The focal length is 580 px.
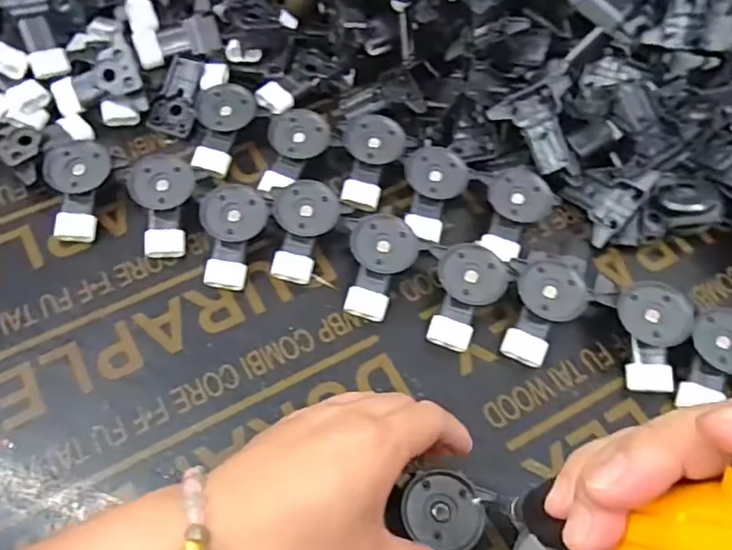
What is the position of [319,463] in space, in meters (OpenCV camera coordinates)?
(-0.021, 0.084, 0.255)

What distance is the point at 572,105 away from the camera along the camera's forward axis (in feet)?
1.429

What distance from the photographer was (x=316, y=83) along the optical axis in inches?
18.06

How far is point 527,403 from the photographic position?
381 mm

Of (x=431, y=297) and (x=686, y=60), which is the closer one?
(x=431, y=297)

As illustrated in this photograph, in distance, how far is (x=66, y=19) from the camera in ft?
1.482

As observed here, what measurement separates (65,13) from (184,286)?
25.2 centimetres

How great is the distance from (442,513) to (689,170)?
1.047ft

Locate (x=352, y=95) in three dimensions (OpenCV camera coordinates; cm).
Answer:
(-1.2, -14.3, 48.2)

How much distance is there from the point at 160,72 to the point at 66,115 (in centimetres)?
7.8

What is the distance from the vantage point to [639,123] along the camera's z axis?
447mm

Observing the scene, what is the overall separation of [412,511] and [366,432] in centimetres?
7.5

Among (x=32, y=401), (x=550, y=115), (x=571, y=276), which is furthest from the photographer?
(x=550, y=115)

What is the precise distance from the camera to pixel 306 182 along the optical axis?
40.6cm

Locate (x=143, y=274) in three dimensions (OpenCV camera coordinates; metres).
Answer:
(-0.151, -0.001, 0.383)

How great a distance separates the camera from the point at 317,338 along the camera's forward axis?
1.249ft

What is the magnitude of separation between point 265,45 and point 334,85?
6.1cm

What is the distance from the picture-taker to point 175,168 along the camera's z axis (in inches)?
15.57

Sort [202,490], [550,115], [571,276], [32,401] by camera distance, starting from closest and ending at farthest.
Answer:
1. [202,490]
2. [32,401]
3. [571,276]
4. [550,115]

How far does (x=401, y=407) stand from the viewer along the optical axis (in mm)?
293

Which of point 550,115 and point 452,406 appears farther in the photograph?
point 550,115

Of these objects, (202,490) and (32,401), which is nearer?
(202,490)

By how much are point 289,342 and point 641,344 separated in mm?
225
